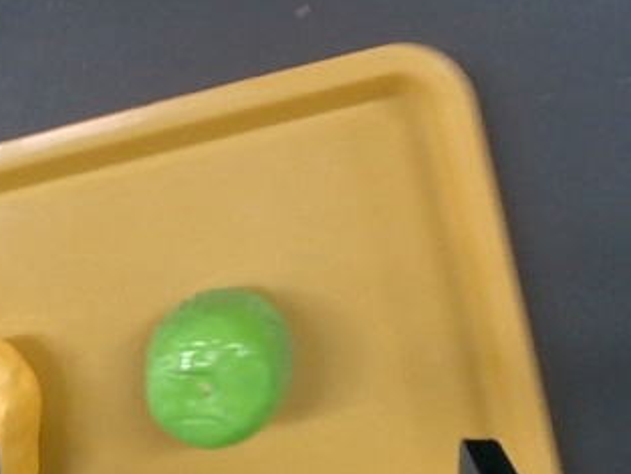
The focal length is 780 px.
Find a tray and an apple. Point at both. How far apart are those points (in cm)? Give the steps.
Tray: at (361, 210), depth ≈ 41.1 cm
Apple: at (216, 368), depth ≈ 34.9 cm
Offset across the image ≈ 10.0 cm
Depth offset = 41.1 - 34.9 = 6.2 cm
Straight-line distance = √(offset across the image² + depth offset²) = √(10.0² + 6.2²) = 11.8 cm
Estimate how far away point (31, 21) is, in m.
0.416
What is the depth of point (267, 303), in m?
0.410
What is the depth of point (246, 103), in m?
0.387
